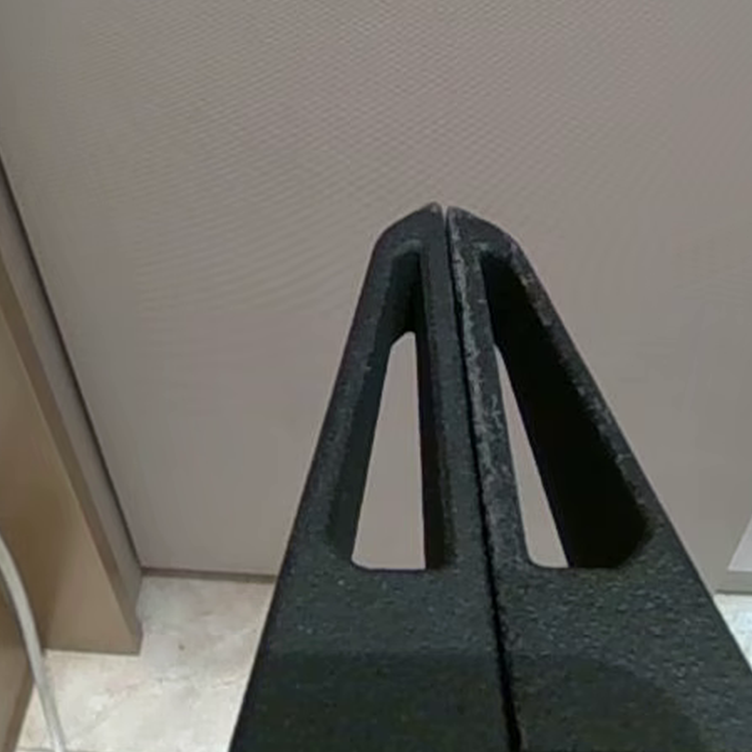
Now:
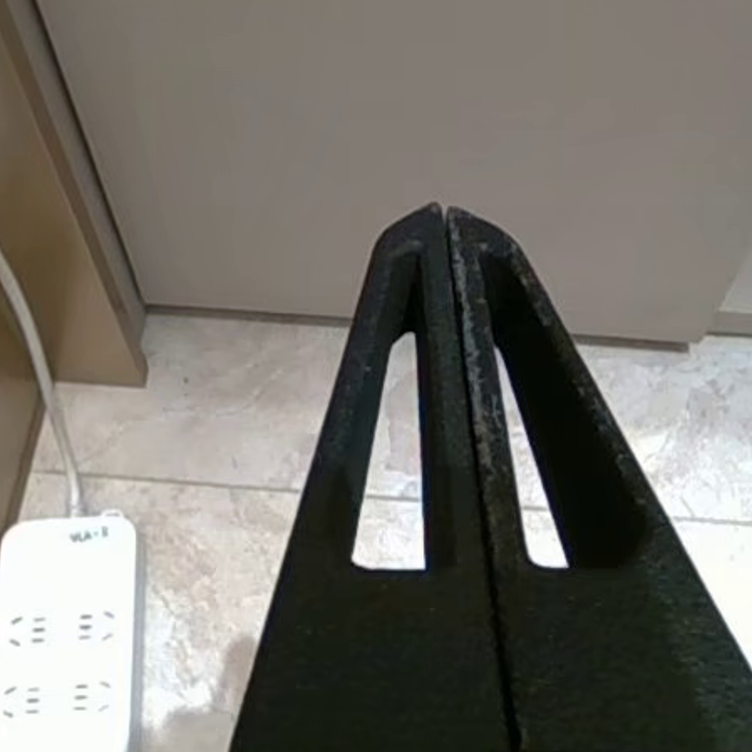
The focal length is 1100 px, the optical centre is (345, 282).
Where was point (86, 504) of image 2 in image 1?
out of view
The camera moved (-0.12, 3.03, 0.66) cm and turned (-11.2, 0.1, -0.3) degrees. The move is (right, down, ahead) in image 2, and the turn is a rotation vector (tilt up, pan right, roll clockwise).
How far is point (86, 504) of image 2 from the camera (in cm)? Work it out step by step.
Match in image 1: out of view, so can't triangulate
Depth ≈ 76.6 cm
